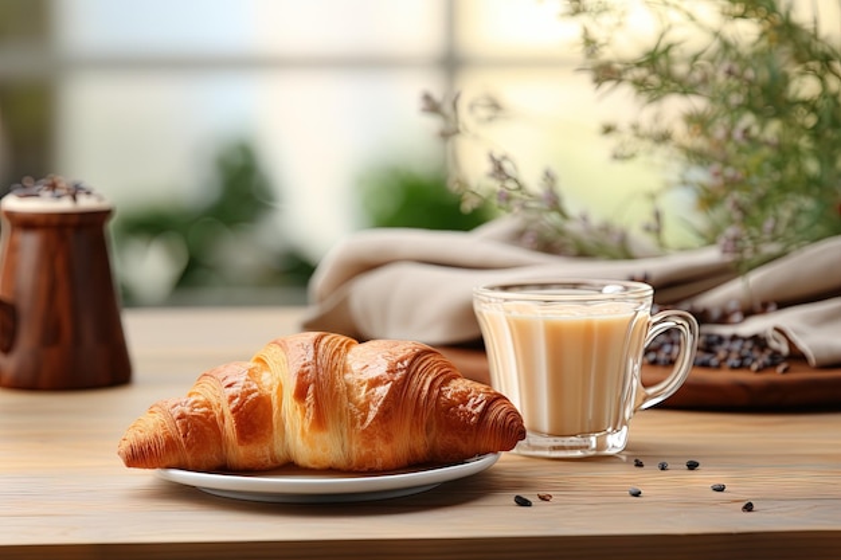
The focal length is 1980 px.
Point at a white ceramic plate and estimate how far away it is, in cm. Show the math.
Position in the image: (327, 482)
Opposite edges: (163, 477), (496, 461)
Apparent size = sqrt((496 - 163)^2 + (477 - 461)^2) = 333 px
Actual size ≈ 13.2 cm
Distance = focal length * actual size / apparent size = 1980 * 13.2 / 333 = 78.5 cm
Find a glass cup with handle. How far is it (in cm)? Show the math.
Position in the image: (578, 357)
Opposite edges: (484, 339), (685, 379)
Apparent size = sqrt((685 - 484)^2 + (379 - 339)^2) = 205 px
Actual size ≈ 9.1 cm
Distance = focal length * actual size / apparent size = 1980 * 9.1 / 205 = 87.9 cm
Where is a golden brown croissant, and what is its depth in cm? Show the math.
Position in the image: (324, 410)
Opposite edges: (130, 426), (509, 402)
Apparent size = sqrt((509 - 130)^2 + (426 - 402)^2) = 380 px
Actual size ≈ 15.6 cm
Distance = focal length * actual size / apparent size = 1980 * 15.6 / 380 = 81.3 cm
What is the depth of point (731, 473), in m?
0.844
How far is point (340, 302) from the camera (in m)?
1.192
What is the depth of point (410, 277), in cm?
115.9
